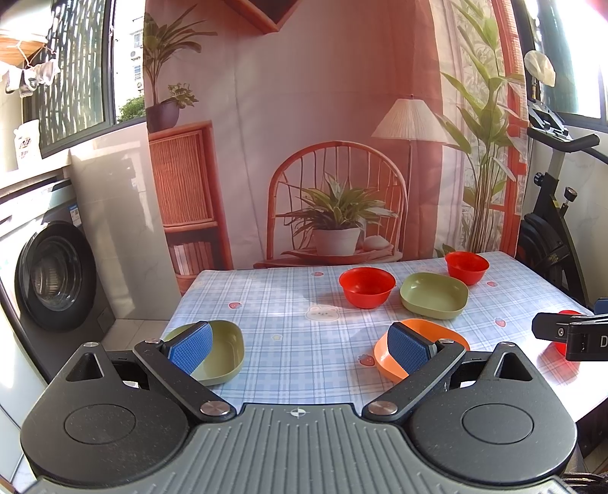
- If you stood where the camera is, facing the same way, which way, right or left, would you turn your head to look straight at the washing machine @ (56,302)?
- Left.
- To slide the green plate @ (433,295) toward the centre of the photo, which side of it should you push on, right or left?
- Right.
- Suppose the image is cut in two down the middle and only the right piece is saved. Is the washing machine @ (56,302) in the saved piece?
- No.
